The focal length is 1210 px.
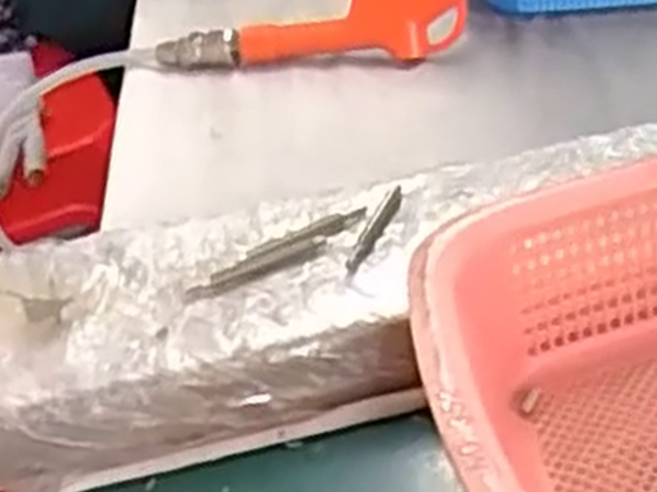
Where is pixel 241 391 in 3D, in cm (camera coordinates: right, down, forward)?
(-3.2, 5.5, 47.0)

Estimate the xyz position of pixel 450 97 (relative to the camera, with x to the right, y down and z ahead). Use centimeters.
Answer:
(6.9, -8.4, 67.8)

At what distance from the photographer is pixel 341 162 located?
2.131 feet

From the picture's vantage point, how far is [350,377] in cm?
47.4

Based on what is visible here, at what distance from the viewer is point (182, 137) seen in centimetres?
69.6

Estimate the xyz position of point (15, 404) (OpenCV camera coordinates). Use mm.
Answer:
(-113, 58, 463)

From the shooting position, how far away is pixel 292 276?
0.498 m

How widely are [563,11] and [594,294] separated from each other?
0.326m

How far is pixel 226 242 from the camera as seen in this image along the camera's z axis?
0.528 m

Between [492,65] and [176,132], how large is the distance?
7.34 inches

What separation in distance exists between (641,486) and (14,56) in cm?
93.7

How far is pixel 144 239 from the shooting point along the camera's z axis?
533 millimetres

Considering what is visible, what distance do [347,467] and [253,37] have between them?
1.171 feet

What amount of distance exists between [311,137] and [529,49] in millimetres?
152

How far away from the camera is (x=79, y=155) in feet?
4.185

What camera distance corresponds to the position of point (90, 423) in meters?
0.466

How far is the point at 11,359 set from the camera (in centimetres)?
48.0
